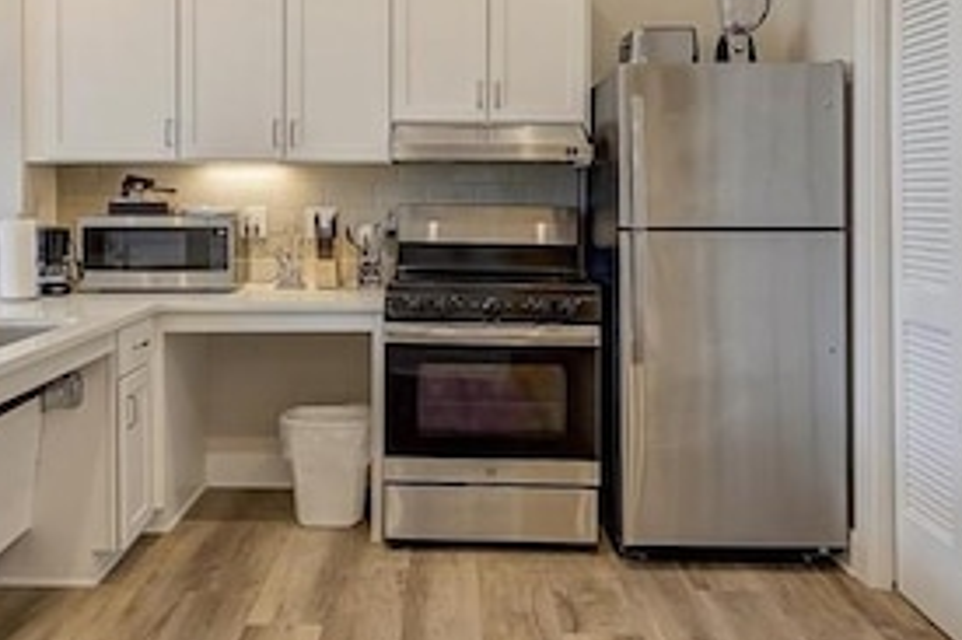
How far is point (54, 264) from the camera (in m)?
3.765
